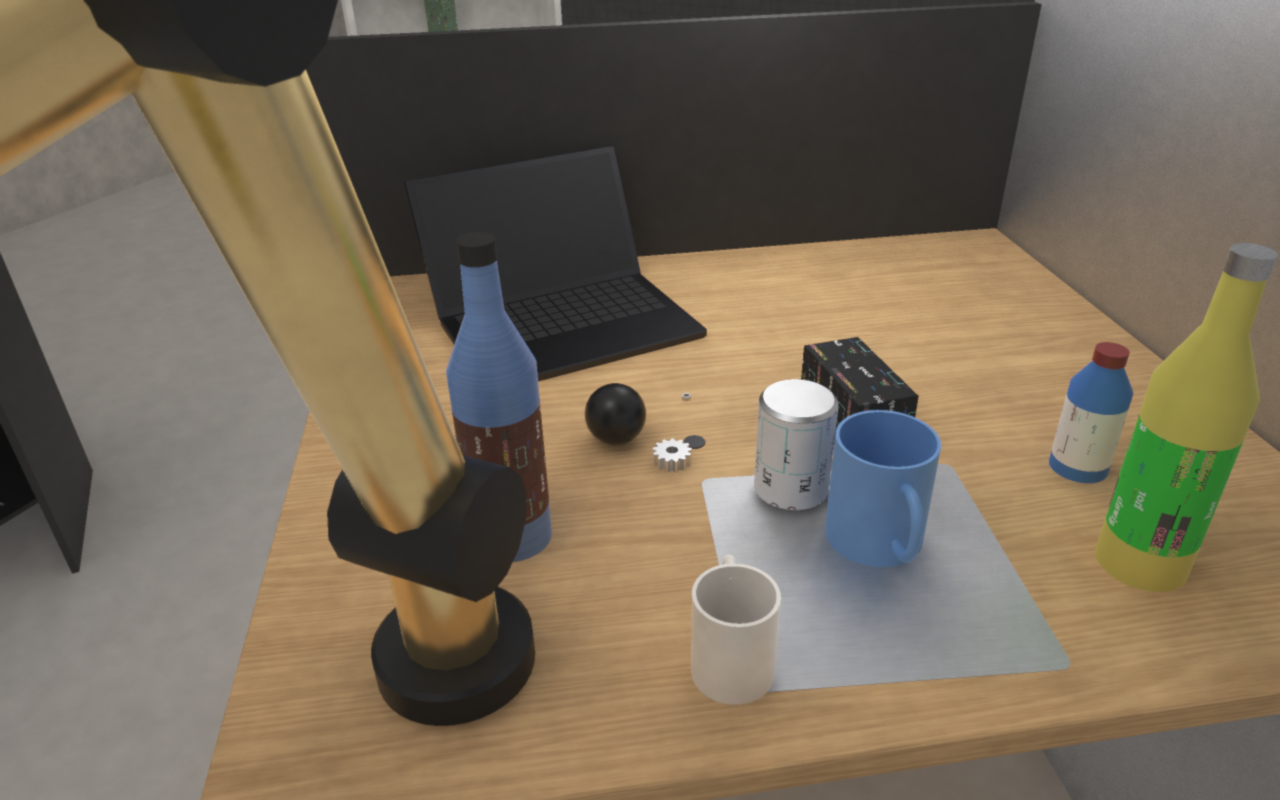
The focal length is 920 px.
Along the viewing direction, how far away is the mug at (731, 648)? Report lengths in millimeters. Roughly is fine. Answer in JSON.
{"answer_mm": 672}
Which is closest to the camera between the spot at (25, 250) and the bottle at (1093, 416)? Answer in JSON.
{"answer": "bottle at (1093, 416)"}
Along the viewing direction, how far away is the can at (795, 444)? Report lengths in millimeters. Roughly is fine. Answer in JSON.
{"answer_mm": 851}
need distance the spot at (1138, 394) to the bottle at (1093, 416)
Report lengths in millimeters. Roughly is fine. Answer in JSON.
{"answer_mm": 226}
